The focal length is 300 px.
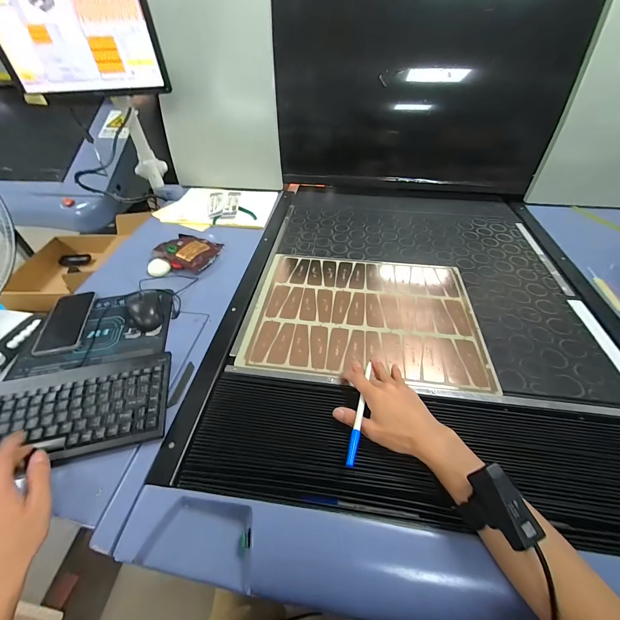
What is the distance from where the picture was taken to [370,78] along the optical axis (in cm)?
132.6

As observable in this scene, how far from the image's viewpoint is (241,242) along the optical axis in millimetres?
814

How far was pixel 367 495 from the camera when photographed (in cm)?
38.8

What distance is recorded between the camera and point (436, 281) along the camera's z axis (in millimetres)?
685

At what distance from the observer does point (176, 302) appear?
2.082ft

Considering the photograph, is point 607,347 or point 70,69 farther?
point 70,69

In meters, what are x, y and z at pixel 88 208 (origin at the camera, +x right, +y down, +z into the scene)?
(-1.080, -0.493, 1.440)

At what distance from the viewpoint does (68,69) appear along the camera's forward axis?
75.4 centimetres

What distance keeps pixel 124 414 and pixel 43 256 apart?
1.182 metres

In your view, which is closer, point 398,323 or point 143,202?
point 398,323

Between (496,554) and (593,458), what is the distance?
1.100 ft

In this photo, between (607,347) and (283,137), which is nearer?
(607,347)

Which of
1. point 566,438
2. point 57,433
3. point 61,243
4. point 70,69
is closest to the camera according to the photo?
point 57,433

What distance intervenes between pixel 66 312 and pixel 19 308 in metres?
0.693

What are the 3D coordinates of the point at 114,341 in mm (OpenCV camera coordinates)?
(-372, 60, 564)

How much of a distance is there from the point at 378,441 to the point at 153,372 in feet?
1.195

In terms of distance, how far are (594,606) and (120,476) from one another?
0.522 m

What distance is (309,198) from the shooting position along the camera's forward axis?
54.50 inches

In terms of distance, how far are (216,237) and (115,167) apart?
39.30 inches

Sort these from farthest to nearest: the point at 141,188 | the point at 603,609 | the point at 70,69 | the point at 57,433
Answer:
the point at 141,188 → the point at 70,69 → the point at 57,433 → the point at 603,609

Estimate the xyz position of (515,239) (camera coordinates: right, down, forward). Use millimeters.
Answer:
(568, -195, 819)

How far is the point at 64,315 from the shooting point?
0.611 m

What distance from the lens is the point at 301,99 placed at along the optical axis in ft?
4.812
